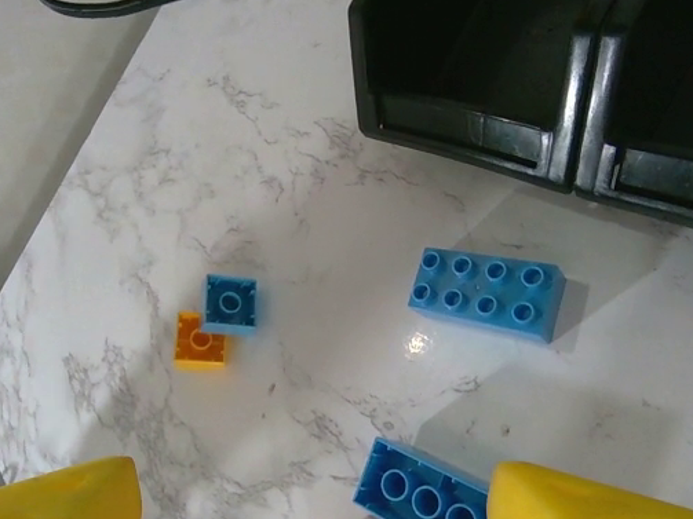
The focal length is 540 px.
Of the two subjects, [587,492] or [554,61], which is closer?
[587,492]

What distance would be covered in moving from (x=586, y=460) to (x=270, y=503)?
0.16 meters

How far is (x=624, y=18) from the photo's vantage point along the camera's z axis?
19.1 centimetres

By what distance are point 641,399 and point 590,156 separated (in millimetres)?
99

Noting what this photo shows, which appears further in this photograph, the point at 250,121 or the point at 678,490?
the point at 250,121

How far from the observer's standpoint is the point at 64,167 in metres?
0.59

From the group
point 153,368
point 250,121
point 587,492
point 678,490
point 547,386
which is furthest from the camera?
point 250,121

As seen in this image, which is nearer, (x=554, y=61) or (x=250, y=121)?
(x=554, y=61)

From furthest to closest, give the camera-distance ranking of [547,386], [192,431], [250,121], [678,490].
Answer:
[250,121] → [192,431] → [547,386] → [678,490]

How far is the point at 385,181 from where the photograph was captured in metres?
0.32

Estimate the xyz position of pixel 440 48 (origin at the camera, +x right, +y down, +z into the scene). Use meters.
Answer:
(0.053, -0.119, 0.315)

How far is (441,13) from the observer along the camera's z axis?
305 mm

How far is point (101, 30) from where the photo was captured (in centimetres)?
57.0

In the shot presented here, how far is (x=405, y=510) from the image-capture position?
235mm

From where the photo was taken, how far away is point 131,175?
469 millimetres

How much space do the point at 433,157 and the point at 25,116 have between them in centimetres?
46.0

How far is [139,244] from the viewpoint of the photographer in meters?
0.43

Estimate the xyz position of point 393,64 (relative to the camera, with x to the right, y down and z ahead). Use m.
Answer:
(0.024, -0.103, 0.291)

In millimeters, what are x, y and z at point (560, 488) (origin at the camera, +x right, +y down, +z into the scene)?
(31, 33, 80)

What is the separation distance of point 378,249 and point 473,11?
0.493 ft

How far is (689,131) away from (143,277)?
1.165 ft

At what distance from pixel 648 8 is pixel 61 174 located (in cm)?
58.5

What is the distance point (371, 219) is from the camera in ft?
1.04
